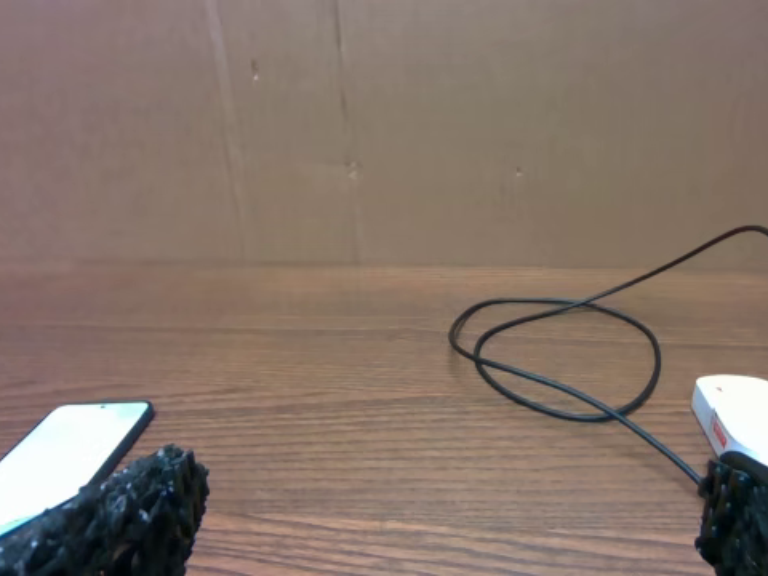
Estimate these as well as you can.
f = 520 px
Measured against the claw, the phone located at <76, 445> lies left.
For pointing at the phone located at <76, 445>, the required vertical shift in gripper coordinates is down.
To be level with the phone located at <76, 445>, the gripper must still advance 20 cm.
